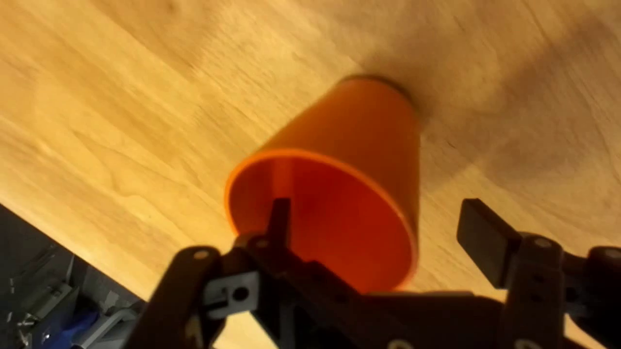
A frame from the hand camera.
how far apart the orange cup at [339, 179] and pixel [486, 140]
In centimetres, please.
Answer:
7.7 centimetres
Check if pixel [229, 206] is closer to camera than pixel [486, 140]. (yes/no)
Answer:
Yes
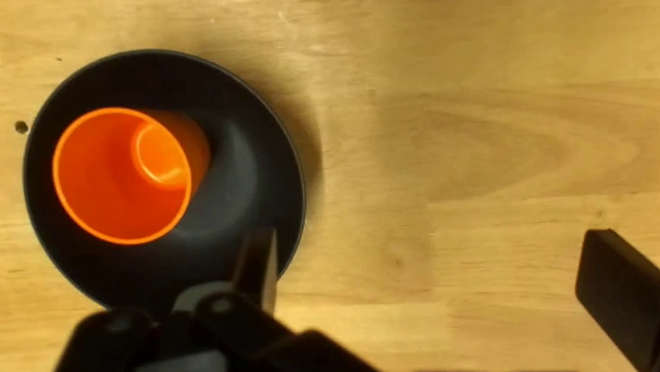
how far apart pixel [593, 328] and the bowl at [248, 154]
In centimetres, please.
Answer:
28.4 centimetres
